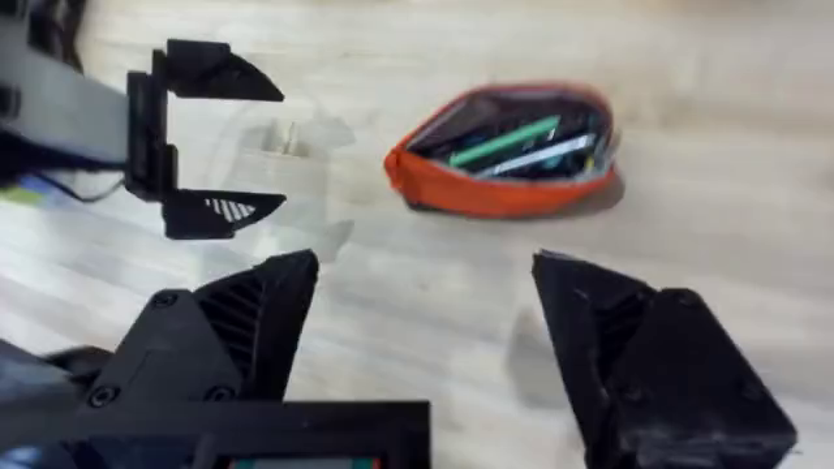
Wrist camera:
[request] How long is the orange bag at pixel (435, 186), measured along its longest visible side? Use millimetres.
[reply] 211 mm
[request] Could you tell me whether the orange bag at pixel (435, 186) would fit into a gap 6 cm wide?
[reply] No
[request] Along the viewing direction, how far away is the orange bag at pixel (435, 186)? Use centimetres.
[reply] 46.0 cm
